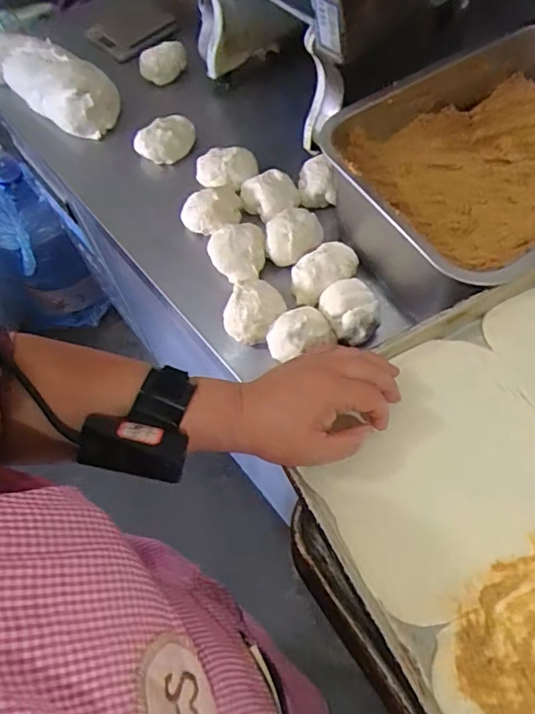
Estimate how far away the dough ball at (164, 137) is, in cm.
78.0
